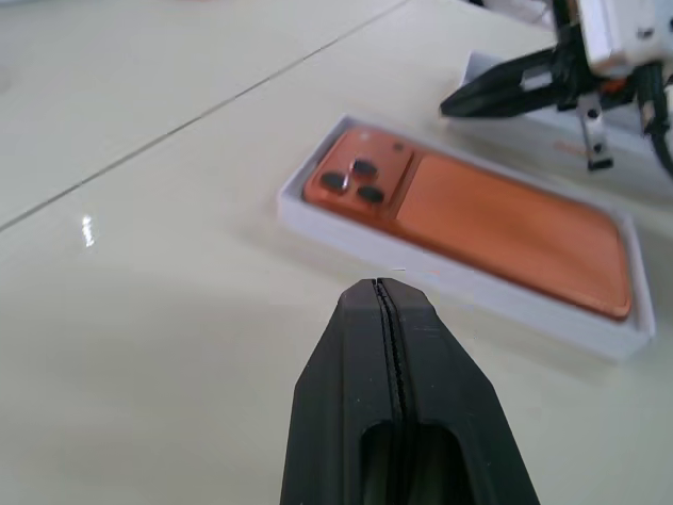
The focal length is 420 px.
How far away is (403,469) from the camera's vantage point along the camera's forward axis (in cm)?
6.0

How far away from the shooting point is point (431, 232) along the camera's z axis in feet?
0.637

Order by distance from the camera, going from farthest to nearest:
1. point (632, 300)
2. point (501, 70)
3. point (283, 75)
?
1. point (283, 75)
2. point (501, 70)
3. point (632, 300)

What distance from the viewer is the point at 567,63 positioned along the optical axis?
0.227 metres

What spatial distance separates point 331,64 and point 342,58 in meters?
0.019

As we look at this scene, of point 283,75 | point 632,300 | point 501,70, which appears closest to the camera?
point 632,300

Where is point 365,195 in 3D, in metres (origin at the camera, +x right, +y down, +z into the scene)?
(0.014, -0.027, 0.200)

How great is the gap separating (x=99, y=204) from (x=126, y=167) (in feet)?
0.099

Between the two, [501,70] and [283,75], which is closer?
[501,70]

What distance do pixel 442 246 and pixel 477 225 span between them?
0.025 metres

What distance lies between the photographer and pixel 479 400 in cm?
6.3

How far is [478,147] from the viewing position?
288 millimetres

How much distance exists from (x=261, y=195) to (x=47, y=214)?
0.101 meters

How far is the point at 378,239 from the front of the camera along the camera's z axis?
0.646 ft

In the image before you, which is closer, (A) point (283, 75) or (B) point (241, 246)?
(B) point (241, 246)

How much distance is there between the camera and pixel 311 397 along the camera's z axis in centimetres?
6.5

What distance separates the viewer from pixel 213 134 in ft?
0.838

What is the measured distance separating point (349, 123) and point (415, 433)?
8.67 inches

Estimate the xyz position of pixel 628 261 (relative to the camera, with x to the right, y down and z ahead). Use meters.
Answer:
(0.149, 0.005, 0.210)

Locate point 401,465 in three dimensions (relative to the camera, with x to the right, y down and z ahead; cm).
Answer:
(0.9, 3.1, 6.0)

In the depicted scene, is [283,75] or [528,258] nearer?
[528,258]

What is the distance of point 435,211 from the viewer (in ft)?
0.670

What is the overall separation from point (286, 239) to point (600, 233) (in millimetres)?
160
